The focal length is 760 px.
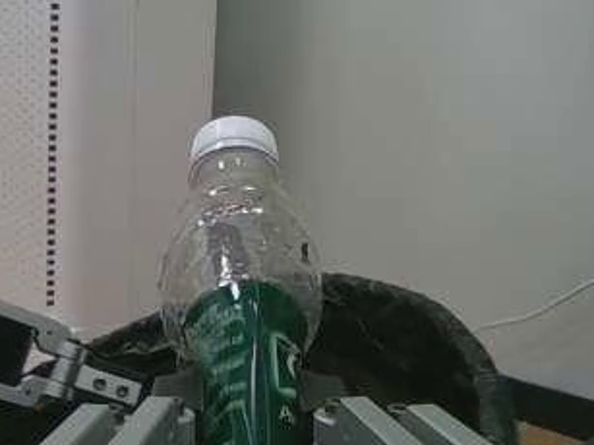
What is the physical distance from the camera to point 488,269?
45.79 inches

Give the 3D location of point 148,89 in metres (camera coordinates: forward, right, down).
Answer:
(1.027, -0.206, -0.183)

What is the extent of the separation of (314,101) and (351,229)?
232 millimetres

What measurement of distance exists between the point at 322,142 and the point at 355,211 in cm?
13.7

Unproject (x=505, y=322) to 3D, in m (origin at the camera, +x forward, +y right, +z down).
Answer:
(1.148, 0.301, 0.146)

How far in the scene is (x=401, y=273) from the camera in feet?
4.100

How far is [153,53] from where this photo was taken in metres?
1.027

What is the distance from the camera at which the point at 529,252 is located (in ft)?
3.687

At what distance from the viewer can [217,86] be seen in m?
1.467

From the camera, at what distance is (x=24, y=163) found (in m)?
0.981

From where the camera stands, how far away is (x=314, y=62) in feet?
4.349

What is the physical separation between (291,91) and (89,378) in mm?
1113

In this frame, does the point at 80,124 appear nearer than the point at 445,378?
No

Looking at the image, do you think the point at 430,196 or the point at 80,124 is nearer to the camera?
the point at 80,124

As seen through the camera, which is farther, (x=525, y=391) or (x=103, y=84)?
(x=525, y=391)

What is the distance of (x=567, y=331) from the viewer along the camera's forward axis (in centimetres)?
110.0

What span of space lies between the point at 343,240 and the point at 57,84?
1.915 feet

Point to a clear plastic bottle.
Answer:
(240,267)
